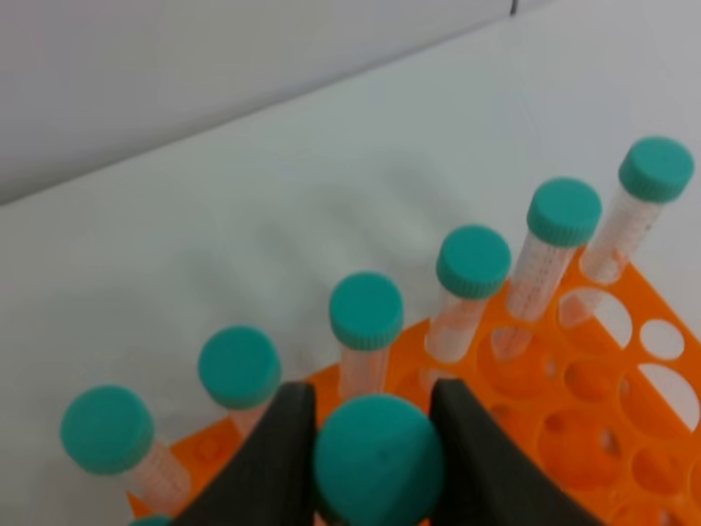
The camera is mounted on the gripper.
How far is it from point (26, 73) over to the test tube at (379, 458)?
Approx. 28.3 centimetres.

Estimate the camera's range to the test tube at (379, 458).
Approx. 9.5 centimetres.

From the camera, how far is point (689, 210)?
Approx. 32.1 centimetres.

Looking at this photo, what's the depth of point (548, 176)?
Approx. 34.0 centimetres.

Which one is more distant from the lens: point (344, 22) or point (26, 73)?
Point (344, 22).

